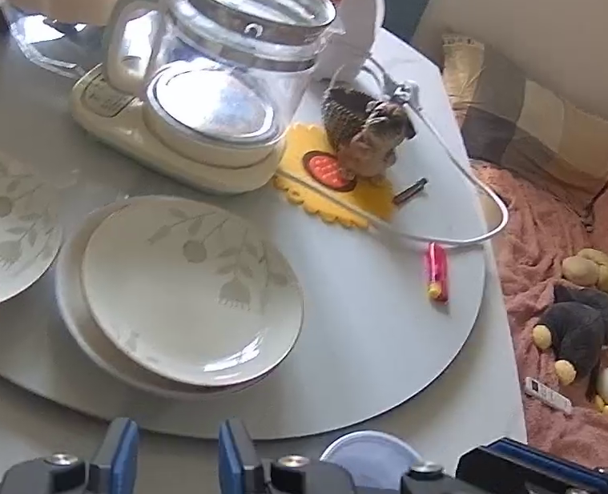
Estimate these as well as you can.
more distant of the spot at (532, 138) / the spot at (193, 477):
The spot at (532, 138).
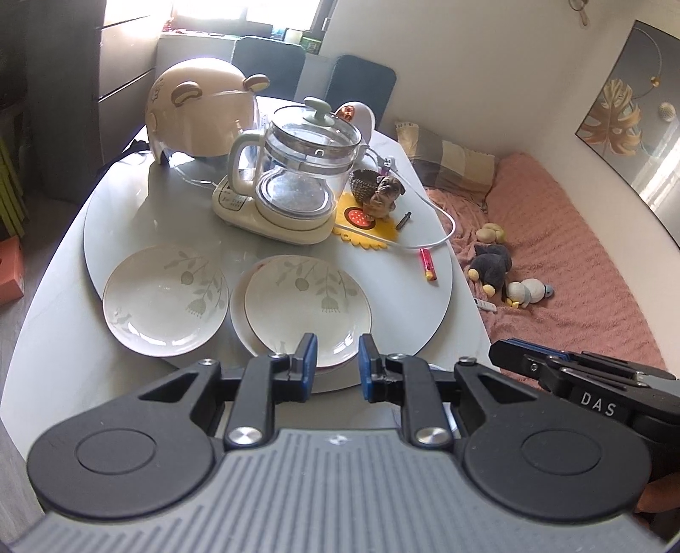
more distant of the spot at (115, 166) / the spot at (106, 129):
The spot at (106, 129).
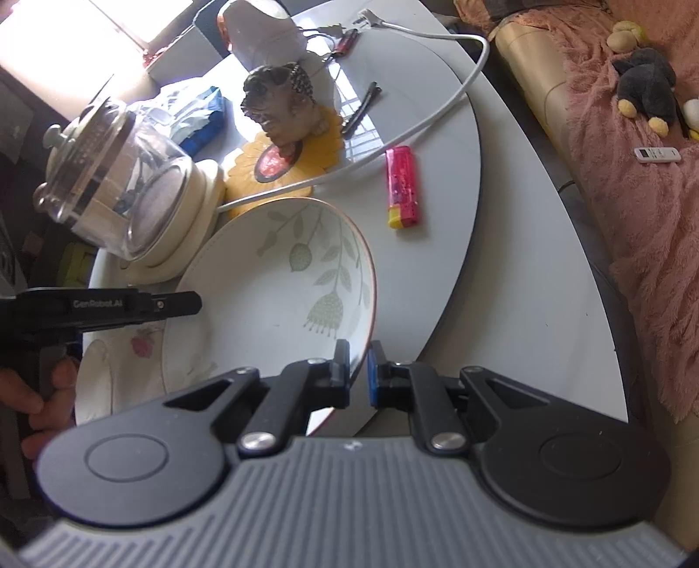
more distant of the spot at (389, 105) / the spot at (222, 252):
The spot at (389, 105).
